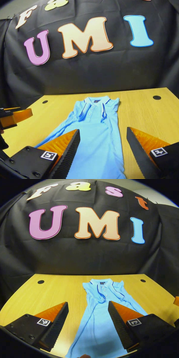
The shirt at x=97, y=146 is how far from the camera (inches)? 11.3
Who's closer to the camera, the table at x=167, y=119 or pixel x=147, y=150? pixel x=147, y=150
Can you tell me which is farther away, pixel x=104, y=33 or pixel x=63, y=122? pixel x=104, y=33
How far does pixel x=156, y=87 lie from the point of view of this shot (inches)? 24.0
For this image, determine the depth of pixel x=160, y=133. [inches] 9.9
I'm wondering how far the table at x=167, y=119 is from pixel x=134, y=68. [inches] 17.1
